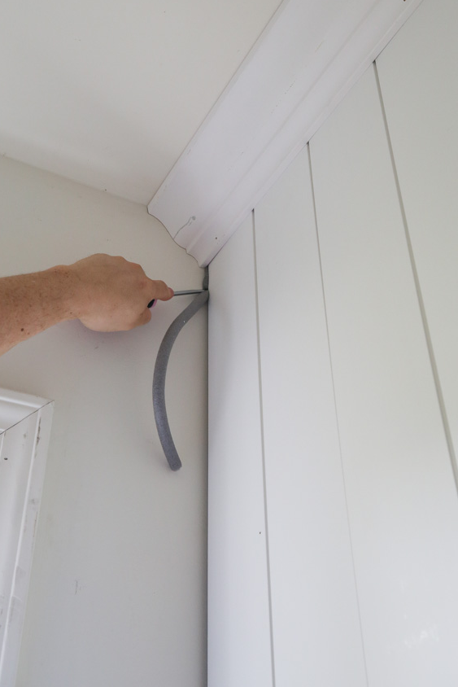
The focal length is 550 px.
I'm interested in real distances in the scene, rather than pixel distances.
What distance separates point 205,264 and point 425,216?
22.9 inches

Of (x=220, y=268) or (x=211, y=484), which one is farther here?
(x=220, y=268)

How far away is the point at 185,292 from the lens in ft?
3.37

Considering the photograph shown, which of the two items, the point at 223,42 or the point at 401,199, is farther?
the point at 223,42

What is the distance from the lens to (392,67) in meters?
0.74

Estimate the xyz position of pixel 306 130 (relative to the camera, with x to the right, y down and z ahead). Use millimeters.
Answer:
(122, -337, 882)

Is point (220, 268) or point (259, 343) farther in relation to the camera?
point (220, 268)

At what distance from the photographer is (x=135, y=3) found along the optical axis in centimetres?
83

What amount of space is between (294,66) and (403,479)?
63cm

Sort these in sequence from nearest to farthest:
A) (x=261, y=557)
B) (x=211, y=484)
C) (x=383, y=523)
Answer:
(x=383, y=523), (x=261, y=557), (x=211, y=484)

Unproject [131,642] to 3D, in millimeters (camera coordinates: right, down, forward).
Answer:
(-136, 418, 769)

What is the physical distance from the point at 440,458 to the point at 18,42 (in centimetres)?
86

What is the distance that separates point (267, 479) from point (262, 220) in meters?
0.45

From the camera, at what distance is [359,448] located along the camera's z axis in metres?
0.63

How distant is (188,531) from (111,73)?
759 millimetres

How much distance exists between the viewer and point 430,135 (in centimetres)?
64

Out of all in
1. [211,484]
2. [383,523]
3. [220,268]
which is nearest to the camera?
[383,523]

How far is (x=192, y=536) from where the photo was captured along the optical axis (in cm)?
88

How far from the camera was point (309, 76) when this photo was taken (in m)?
0.84

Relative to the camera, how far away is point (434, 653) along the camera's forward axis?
49cm

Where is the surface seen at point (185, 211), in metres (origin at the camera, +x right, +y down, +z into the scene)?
(-0.08, -0.26, 1.09)

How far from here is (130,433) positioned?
893mm

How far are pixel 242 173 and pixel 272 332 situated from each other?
12.4 inches
